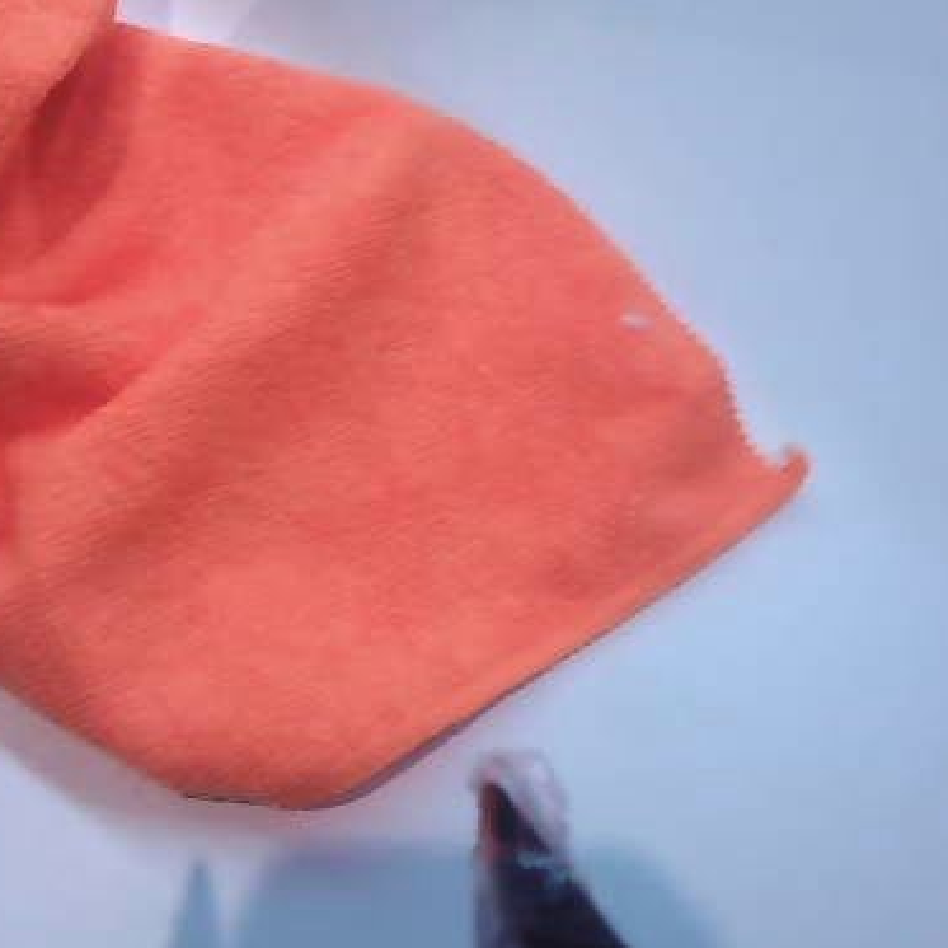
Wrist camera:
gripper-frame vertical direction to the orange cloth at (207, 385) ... down
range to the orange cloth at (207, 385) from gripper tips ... 12 cm
